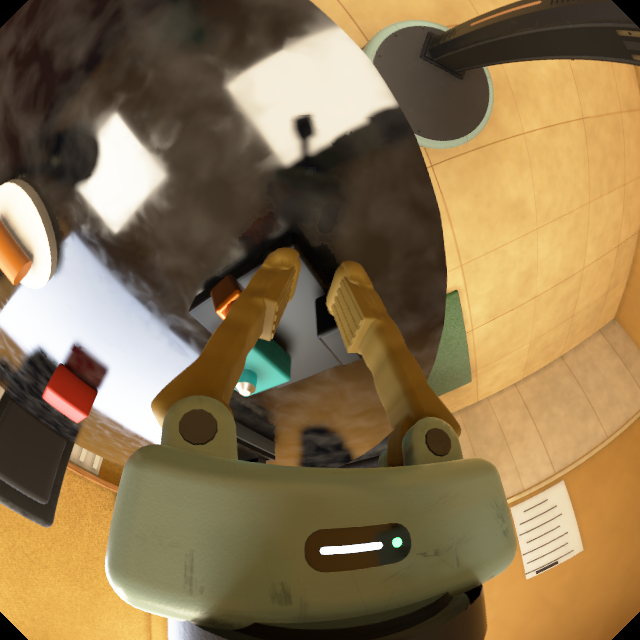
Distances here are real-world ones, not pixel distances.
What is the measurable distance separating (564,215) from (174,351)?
169.1cm

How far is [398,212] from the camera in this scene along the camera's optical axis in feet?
0.533

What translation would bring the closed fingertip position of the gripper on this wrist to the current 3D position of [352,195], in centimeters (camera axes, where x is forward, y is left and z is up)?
(2.0, -2.4, 5.9)

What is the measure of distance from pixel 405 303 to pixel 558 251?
1.574 m

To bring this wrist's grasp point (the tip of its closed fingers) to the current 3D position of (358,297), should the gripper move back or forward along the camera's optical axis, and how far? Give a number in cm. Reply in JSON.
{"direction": "back", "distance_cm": 2.3}

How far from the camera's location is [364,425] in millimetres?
366

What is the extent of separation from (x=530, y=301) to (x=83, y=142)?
1885 mm

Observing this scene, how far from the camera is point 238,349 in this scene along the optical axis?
3.04 inches

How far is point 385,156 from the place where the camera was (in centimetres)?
13.7

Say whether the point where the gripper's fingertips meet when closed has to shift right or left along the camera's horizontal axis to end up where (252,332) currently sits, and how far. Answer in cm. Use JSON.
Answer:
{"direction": "left", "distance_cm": 2.1}

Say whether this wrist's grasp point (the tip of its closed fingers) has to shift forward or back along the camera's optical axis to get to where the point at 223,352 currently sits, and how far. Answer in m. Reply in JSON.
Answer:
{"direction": "back", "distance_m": 0.061}

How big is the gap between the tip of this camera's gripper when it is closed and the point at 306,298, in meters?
0.047

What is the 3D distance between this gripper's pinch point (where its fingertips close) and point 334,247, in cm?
5.5

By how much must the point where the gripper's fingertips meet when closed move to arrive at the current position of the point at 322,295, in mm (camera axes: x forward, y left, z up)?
(42, -5, -5)

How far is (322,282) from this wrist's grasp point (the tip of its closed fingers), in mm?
40

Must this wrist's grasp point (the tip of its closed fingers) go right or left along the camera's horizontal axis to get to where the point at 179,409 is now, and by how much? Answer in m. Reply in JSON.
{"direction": "left", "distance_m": 0.030}

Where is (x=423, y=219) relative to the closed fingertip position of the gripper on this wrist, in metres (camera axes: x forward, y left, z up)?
(0.032, -0.076, 0.050)

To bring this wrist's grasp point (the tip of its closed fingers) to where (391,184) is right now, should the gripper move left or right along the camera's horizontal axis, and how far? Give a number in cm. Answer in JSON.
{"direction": "right", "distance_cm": 4.9}

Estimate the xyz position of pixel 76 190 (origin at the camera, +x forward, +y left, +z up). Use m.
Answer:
(0.121, 0.189, 0.100)

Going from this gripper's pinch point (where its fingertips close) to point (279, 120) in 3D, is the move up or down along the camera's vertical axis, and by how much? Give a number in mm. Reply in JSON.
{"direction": "up", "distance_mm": 95}
